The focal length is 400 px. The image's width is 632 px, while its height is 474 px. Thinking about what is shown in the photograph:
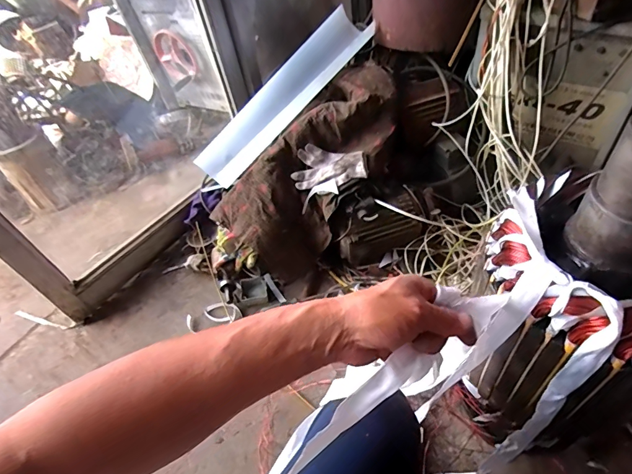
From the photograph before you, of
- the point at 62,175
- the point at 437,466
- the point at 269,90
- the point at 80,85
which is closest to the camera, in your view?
the point at 437,466

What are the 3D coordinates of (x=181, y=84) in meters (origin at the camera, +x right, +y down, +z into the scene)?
(-0.473, -0.544, 1.468)

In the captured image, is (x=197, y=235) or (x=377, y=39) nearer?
(x=377, y=39)

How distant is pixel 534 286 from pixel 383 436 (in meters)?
0.223

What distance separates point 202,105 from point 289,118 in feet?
2.224

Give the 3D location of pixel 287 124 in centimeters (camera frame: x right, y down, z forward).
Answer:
(-7.6, -31.2, 112.0)

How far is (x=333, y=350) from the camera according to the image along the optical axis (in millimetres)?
332

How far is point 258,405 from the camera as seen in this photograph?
933 mm

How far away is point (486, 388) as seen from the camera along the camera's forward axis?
0.522 m

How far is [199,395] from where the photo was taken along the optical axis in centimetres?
31.3

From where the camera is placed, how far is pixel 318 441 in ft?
1.109

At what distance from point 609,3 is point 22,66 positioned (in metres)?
2.735

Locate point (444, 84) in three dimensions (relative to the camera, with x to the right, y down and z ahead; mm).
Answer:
(370, -436, 1113)

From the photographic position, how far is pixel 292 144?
104.2 centimetres

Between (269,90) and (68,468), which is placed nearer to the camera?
(68,468)

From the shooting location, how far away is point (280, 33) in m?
1.341

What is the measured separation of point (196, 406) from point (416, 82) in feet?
3.543

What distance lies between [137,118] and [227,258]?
0.743 metres

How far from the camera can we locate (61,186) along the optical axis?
1.007m

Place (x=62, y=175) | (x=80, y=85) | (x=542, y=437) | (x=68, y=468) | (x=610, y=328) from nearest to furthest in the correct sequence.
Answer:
(x=68, y=468)
(x=610, y=328)
(x=542, y=437)
(x=62, y=175)
(x=80, y=85)

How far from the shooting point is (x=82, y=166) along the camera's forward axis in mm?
1011

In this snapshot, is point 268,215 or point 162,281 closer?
point 268,215

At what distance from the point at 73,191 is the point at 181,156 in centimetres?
36.8
